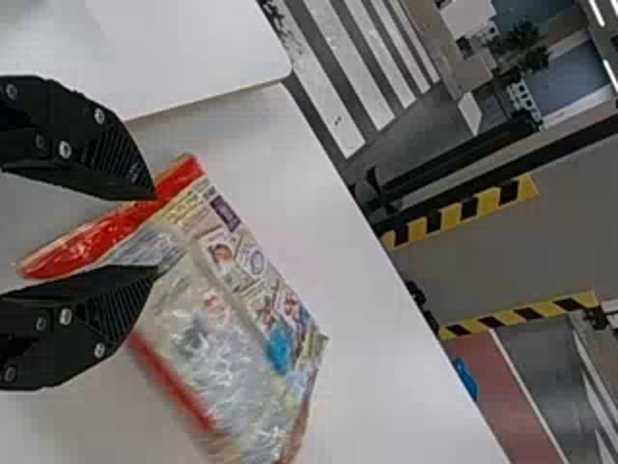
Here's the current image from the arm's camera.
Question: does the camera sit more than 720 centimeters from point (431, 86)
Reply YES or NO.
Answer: NO

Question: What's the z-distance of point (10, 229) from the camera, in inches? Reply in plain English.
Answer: The range from the camera to point (10, 229) is 9.7 inches.

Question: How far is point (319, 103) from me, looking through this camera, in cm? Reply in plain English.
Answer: The camera is separated from point (319, 103) by 242.8 centimeters.

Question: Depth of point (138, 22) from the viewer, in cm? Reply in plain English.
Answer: The z-distance from the camera to point (138, 22) is 34.8 centimeters.

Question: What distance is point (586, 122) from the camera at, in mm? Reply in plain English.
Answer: Point (586, 122) has a depth from the camera of 2310 millimeters.

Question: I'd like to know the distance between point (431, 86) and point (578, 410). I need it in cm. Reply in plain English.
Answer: The distance of point (431, 86) from point (578, 410) is about 394.6 centimeters.

